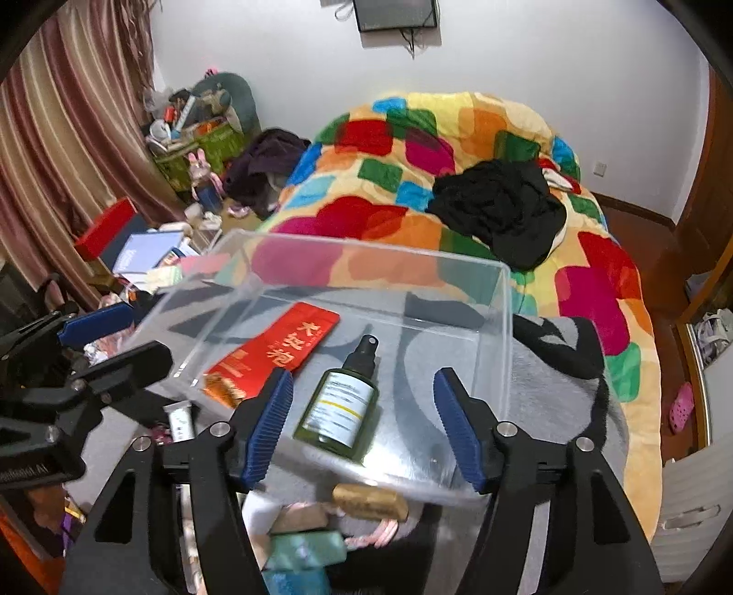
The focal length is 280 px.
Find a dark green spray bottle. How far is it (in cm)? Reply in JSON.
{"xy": [339, 408], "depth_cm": 15.7}
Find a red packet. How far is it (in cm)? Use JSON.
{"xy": [237, 379], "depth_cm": 19.2}
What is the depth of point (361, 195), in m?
0.559
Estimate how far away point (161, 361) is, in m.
0.101
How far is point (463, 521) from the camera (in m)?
0.131
